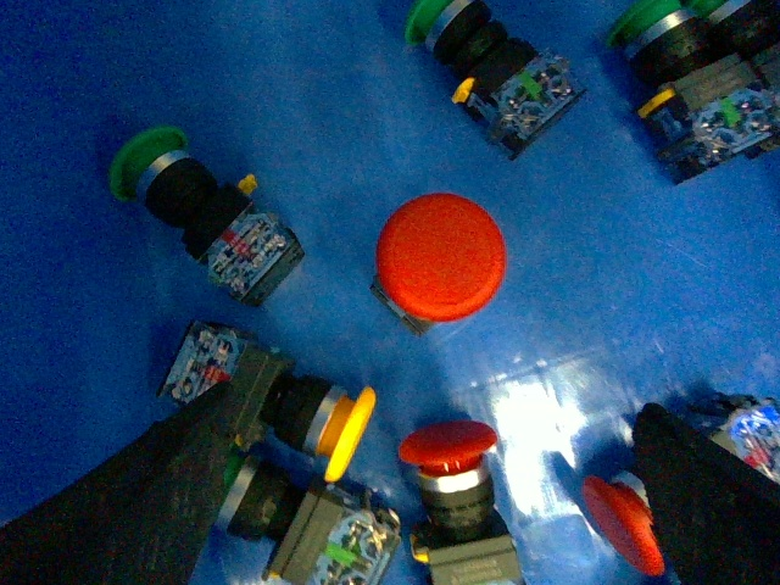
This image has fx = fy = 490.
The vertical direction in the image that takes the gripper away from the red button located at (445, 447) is up.
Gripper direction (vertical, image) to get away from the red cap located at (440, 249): down.
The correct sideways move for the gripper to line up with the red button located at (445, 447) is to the right.
